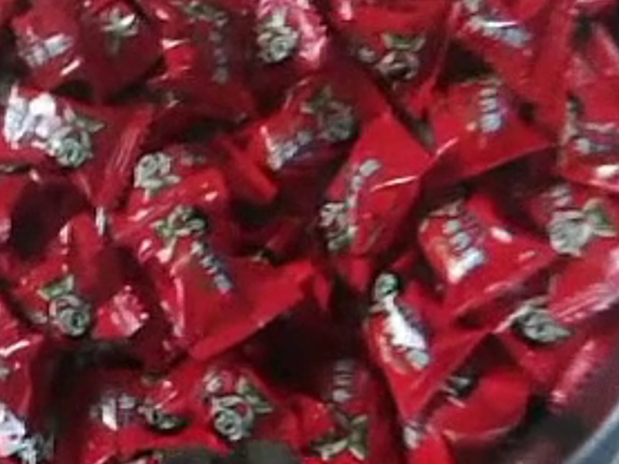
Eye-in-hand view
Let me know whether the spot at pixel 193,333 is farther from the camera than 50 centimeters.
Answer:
no
